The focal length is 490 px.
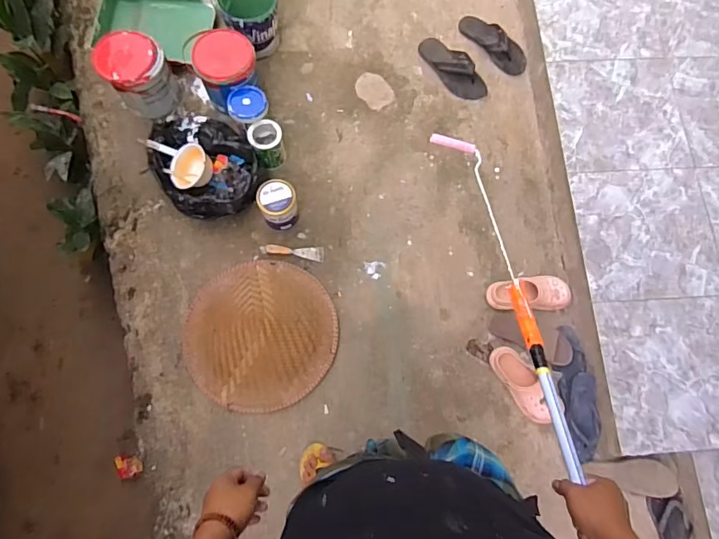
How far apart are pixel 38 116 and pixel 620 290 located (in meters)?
2.29

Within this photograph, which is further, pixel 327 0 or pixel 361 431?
pixel 327 0

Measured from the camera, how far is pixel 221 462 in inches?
51.05

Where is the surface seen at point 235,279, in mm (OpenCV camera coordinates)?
(-352, 30, 1423)

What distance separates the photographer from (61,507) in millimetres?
2125

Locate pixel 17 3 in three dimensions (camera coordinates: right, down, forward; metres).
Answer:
(-1.365, -1.062, 2.023)

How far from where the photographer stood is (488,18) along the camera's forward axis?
5.744 ft

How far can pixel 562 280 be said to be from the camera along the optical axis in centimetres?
143.3

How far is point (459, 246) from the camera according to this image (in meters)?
1.51

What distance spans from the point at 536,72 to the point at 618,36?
11.15 inches

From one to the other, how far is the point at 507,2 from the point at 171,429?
5.938 ft

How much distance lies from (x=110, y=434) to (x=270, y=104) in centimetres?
164.0

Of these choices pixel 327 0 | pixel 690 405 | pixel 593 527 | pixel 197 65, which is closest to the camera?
pixel 593 527

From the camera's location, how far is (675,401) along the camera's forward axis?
125.1 centimetres

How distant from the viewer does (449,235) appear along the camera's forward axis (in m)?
1.52

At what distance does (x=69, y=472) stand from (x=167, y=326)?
4.149 ft

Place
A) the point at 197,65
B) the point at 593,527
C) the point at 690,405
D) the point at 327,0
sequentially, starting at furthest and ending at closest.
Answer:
1. the point at 327,0
2. the point at 197,65
3. the point at 690,405
4. the point at 593,527

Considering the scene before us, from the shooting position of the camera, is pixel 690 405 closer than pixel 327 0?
Yes

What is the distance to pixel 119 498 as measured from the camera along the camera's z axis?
2.19 meters

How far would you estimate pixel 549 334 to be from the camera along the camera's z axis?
1394mm

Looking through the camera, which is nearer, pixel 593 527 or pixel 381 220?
pixel 593 527

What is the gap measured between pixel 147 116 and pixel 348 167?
651 mm

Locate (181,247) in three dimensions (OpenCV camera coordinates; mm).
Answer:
(-531, -66, 1494)
